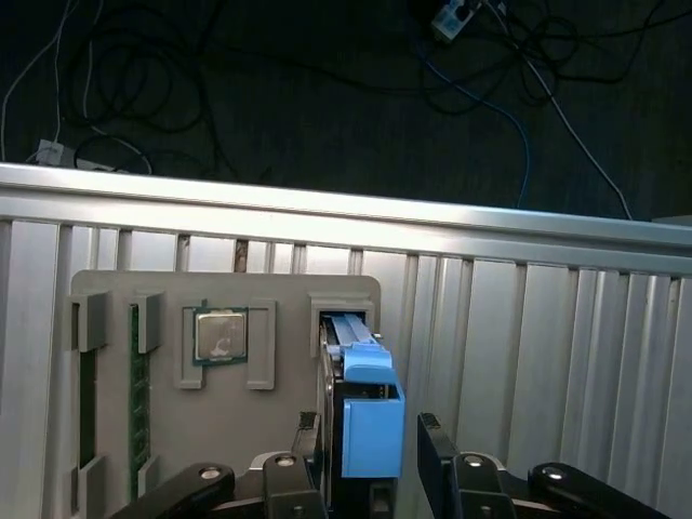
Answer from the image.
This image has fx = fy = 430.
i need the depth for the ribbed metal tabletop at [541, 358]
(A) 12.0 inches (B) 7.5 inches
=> (A)
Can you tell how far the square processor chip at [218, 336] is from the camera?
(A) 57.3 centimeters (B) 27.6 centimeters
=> (B)
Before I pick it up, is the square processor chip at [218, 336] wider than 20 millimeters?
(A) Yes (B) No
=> (A)
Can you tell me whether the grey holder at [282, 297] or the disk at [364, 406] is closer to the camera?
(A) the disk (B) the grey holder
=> (A)
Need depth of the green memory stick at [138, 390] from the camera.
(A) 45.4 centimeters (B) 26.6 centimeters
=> (B)
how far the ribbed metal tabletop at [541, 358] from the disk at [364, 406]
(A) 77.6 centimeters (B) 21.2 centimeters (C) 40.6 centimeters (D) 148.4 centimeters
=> (B)
